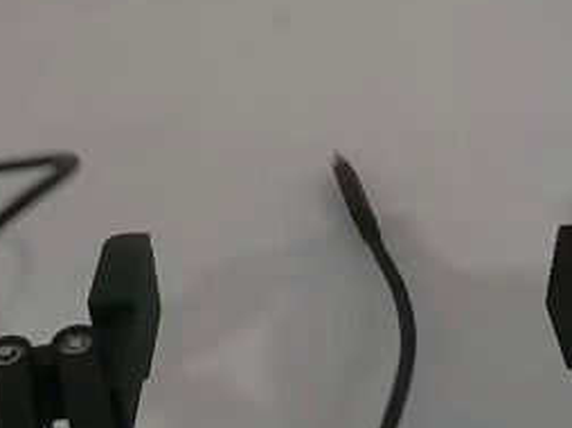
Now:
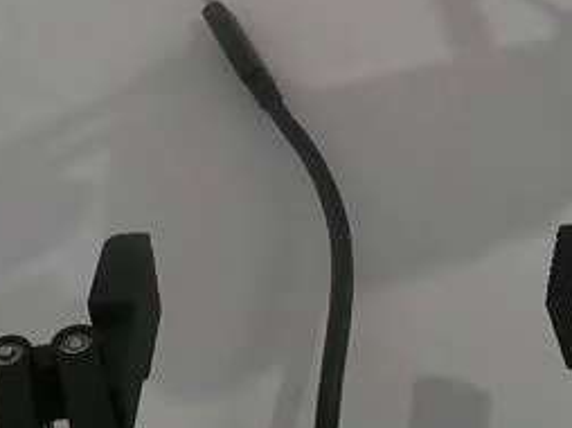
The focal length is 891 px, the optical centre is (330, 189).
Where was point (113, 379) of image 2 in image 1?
on the gripper
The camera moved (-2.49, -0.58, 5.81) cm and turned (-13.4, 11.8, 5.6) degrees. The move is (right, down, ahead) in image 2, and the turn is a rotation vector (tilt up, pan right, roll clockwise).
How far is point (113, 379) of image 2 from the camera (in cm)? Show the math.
Match in image 1: it moves with the camera, so can't triangulate
Depth ~ 15.3 cm
